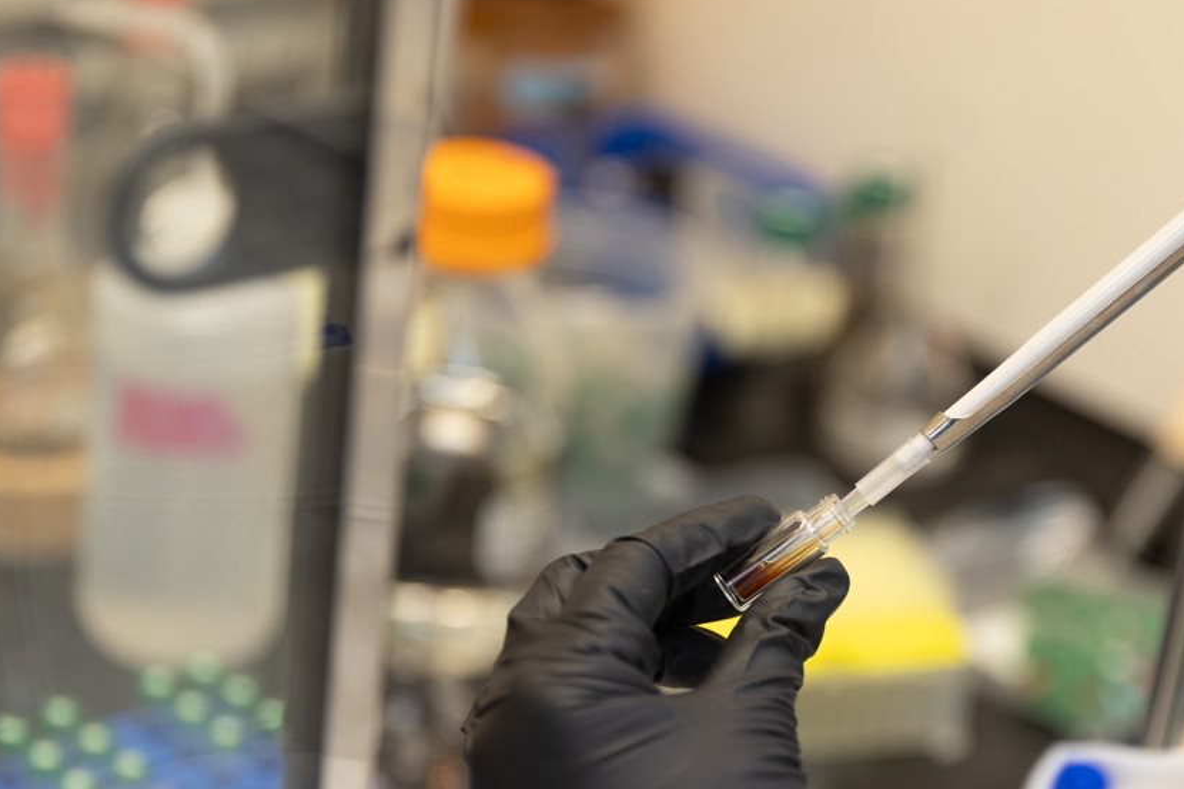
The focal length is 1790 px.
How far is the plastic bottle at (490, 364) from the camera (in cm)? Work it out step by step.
Opposite edges: (501, 140), (476, 588)
Actual span ~ 29.8 cm
Span in pixels = sqrt((501 - 476)**2 + (588 - 140)**2) = 449 px
Distance = focal length * actual span / span in pixels = 1790 * 29.8 / 449 = 118.8 cm
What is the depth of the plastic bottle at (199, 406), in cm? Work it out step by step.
Opposite edges: (209, 149), (180, 663)
Actual span ~ 17.3 cm
Span in pixels = sqrt((209 - 180)**2 + (663 - 149)**2) = 515 px
Distance = focal length * actual span / span in pixels = 1790 * 17.3 / 515 = 60.1 cm
